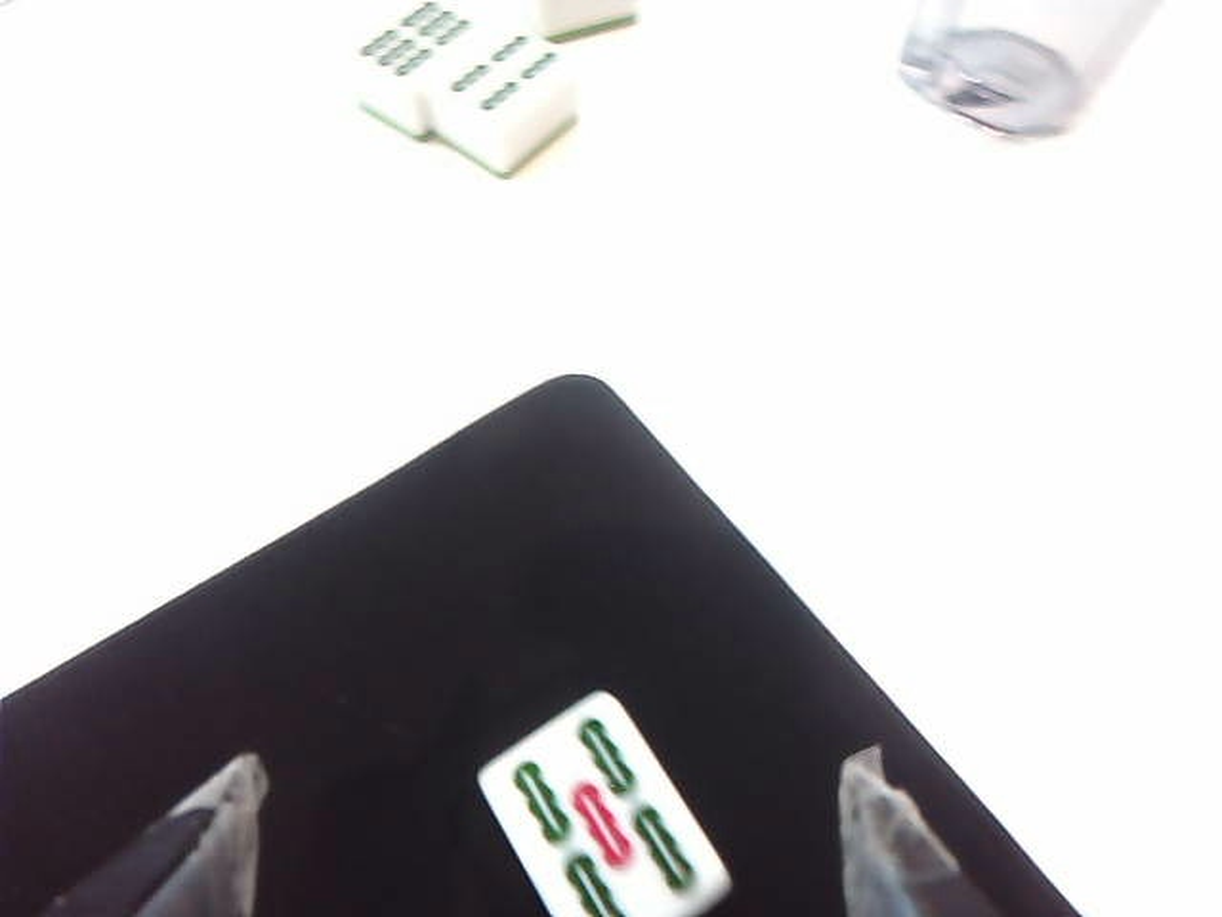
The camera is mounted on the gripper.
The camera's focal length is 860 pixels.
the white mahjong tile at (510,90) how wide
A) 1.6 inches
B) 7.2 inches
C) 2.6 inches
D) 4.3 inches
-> A
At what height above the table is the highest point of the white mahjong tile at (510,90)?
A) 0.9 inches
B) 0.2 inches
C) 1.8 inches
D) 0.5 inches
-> A
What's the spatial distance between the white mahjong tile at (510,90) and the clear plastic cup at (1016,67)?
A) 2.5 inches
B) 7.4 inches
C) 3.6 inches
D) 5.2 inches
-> B
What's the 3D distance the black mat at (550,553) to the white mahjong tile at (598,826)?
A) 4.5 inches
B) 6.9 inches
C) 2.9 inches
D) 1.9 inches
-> C
